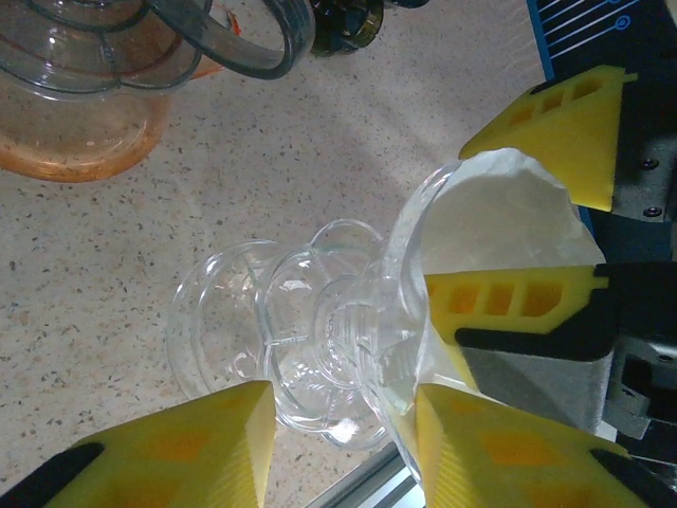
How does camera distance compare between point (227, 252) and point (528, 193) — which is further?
point (227, 252)

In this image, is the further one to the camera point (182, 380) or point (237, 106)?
point (237, 106)

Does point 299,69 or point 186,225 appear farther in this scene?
point 299,69

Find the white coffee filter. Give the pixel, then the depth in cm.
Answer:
[508, 217], 13.6 cm

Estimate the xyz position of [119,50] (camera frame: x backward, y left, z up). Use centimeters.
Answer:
(-14.0, 7.6, 7.0)

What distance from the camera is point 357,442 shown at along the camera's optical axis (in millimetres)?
294

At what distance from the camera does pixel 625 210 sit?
163mm

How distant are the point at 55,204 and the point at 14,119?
1.71 inches

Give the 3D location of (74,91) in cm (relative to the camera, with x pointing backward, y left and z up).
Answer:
(-13.2, 8.6, 5.2)

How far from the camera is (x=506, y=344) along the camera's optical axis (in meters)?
0.101

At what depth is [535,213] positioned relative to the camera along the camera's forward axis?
0.444ft

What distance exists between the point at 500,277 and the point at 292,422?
195 millimetres

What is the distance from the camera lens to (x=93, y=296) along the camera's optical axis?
0.677 ft

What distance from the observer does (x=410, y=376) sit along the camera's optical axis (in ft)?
0.325

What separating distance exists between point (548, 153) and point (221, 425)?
0.488 feet

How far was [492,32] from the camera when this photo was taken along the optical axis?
0.512 m

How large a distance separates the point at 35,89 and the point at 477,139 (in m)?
0.157

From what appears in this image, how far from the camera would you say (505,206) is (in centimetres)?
13.3
